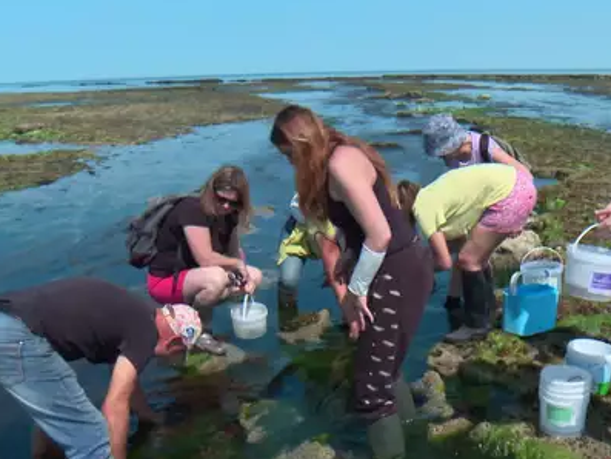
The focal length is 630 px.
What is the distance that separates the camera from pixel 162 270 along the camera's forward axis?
6.10m

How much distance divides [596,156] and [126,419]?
54.6 ft

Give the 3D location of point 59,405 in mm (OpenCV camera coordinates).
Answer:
(-1338, 963, 3554)

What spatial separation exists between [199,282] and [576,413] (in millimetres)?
3464

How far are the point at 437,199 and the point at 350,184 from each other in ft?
7.20

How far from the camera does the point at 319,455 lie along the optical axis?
14.4 ft

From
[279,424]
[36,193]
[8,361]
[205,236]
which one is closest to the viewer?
[8,361]

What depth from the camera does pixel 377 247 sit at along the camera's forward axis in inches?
140

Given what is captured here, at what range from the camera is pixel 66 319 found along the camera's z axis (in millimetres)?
3642

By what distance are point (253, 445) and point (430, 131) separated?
321 centimetres

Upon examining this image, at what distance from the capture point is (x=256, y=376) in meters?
5.82

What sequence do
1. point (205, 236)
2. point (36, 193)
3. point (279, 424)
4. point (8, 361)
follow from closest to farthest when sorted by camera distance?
point (8, 361) → point (279, 424) → point (205, 236) → point (36, 193)

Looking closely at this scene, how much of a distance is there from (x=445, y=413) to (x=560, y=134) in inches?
781

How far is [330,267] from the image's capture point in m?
5.81

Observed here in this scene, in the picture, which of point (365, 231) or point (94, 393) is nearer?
point (365, 231)

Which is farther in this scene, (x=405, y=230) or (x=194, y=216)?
(x=194, y=216)

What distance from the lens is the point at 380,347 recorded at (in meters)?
3.89

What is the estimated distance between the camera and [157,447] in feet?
15.5

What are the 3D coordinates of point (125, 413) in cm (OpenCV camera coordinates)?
(-107, 110, 384)

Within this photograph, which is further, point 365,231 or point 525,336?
point 525,336

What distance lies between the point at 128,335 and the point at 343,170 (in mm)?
1572

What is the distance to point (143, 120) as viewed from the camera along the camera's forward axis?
107 ft

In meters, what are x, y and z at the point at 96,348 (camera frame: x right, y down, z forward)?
(-1.22, 0.70, 3.81)
